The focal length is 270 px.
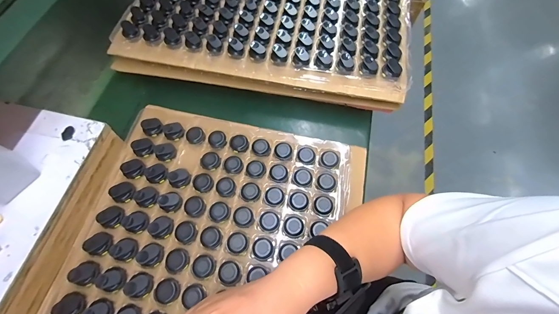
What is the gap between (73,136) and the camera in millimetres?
372

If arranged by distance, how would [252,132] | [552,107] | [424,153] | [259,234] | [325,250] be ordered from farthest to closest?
[552,107]
[424,153]
[252,132]
[259,234]
[325,250]

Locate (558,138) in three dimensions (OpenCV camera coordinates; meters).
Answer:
(1.381, -0.092, 1.328)

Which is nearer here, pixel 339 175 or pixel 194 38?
pixel 339 175

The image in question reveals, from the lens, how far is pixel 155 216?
0.384 metres

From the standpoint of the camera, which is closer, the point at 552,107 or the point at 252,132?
the point at 252,132

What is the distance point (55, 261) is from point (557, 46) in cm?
243.6

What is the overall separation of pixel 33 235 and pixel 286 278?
0.303m

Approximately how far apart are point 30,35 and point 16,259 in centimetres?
47.9

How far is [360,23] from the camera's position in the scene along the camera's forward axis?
489 mm

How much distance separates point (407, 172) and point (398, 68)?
2.893ft

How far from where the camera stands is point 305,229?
14.89 inches

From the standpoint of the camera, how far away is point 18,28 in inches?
21.37

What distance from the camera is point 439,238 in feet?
0.813

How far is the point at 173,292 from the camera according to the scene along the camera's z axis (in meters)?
0.341

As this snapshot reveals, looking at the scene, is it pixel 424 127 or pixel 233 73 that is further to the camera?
pixel 424 127

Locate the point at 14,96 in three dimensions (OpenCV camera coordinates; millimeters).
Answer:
(-456, -103, 461)

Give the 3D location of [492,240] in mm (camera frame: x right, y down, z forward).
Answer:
(159, 63, 201)

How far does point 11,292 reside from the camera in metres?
0.298

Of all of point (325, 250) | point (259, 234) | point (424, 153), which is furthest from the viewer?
point (424, 153)

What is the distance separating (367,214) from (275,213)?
0.126 m

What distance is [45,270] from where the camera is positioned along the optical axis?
1.104ft

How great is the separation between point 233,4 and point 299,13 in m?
0.123
